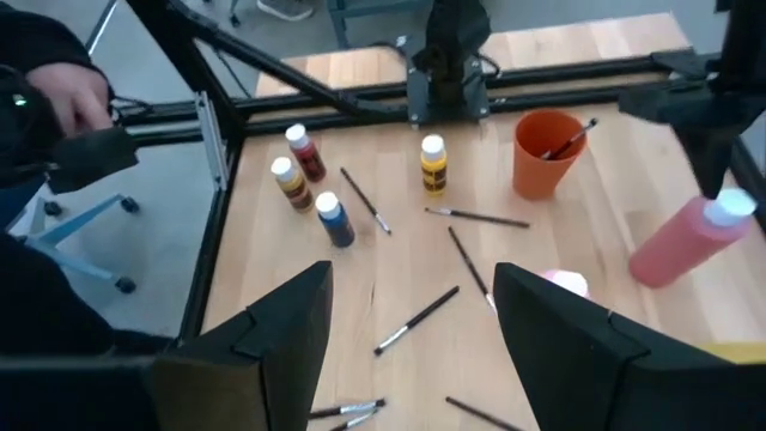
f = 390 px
If the camera's axes are x right, y down, z forward, what are the coordinates of the pink paint bottle relative to the camera, in centimeters? (29.3, 1.2, 34.4)
Could you estimate how far the cup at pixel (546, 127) is from the gripper's fingertips in each direction? Please give signed x, y, z in centimeters, where the axes are x right, y down, z forward. (19.7, -12.6, 37.7)
